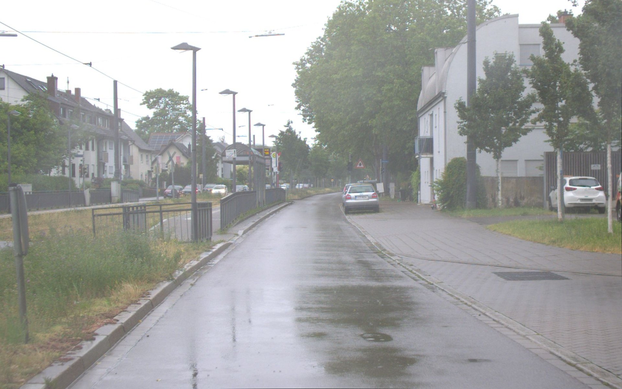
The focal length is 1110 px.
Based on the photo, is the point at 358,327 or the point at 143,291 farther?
the point at 143,291

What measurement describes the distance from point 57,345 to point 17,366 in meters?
1.28

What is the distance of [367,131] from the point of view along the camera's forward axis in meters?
77.7

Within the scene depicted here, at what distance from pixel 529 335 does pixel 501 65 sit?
119ft

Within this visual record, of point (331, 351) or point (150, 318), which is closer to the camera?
point (331, 351)

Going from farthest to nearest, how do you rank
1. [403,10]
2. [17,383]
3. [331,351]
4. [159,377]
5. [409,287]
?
[403,10] > [409,287] > [331,351] > [159,377] > [17,383]

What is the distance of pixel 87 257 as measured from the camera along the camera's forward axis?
1255 centimetres

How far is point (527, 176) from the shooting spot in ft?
163

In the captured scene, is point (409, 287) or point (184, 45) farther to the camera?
point (184, 45)

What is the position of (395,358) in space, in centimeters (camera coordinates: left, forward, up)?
(-73, 946, -142)

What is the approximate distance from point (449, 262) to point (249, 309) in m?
8.38

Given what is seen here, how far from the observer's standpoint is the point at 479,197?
48943 mm

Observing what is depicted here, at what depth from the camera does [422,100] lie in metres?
74.2

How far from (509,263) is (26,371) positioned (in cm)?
1345

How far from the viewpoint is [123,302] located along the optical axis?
12.3 meters

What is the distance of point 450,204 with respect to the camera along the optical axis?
5063 cm

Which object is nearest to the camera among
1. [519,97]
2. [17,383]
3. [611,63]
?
[17,383]

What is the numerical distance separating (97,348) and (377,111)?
66.2 m

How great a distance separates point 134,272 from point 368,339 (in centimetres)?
382

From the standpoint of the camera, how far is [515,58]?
45.8 meters

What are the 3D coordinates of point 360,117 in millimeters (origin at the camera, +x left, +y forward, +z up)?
(-3525, 75773, 4972)

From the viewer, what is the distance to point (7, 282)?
39.4ft

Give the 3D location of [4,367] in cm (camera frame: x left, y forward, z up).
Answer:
(201, 732, -116)
